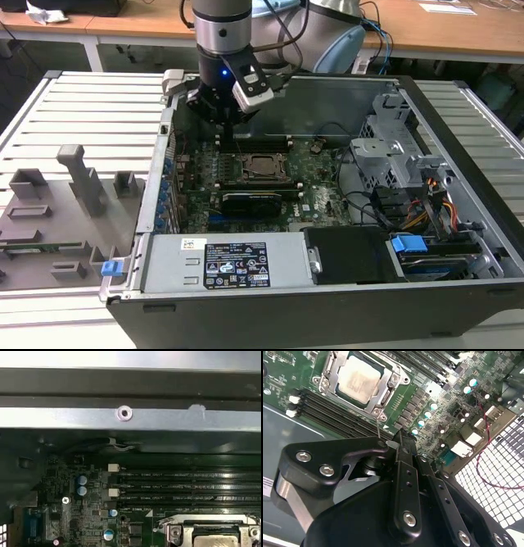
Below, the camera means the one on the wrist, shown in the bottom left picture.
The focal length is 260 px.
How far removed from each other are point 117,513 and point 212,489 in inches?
3.35

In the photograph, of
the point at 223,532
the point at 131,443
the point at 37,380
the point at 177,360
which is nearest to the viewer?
the point at 37,380

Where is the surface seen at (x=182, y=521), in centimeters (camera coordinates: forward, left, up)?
(22.4, -4.5, -6.3)

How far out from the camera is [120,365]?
26.7 centimetres

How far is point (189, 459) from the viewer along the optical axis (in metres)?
0.230

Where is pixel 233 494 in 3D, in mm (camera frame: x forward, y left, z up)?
(228, -91, -40)

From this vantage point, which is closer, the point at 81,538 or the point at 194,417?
the point at 194,417

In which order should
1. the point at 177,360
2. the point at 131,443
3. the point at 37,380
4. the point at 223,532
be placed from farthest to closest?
the point at 177,360, the point at 223,532, the point at 131,443, the point at 37,380

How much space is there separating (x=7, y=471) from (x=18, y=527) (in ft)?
0.300

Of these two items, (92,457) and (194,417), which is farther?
(92,457)

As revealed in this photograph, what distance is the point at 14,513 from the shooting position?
0.635 feet

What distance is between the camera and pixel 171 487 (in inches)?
8.94

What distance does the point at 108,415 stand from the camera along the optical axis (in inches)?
3.25

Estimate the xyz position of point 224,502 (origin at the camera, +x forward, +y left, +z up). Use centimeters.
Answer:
(22.7, -8.3, -4.7)

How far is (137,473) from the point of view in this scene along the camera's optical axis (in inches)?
8.93

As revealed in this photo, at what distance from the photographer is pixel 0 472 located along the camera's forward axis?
0.120 m

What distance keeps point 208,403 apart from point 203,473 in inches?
6.09

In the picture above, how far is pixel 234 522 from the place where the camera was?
22.3 centimetres

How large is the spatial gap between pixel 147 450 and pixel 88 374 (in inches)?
5.86

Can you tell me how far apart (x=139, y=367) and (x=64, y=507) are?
0.153m

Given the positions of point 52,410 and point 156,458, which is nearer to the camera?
point 52,410

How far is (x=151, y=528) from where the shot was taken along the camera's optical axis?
0.223m

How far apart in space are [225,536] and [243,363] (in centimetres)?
17.4
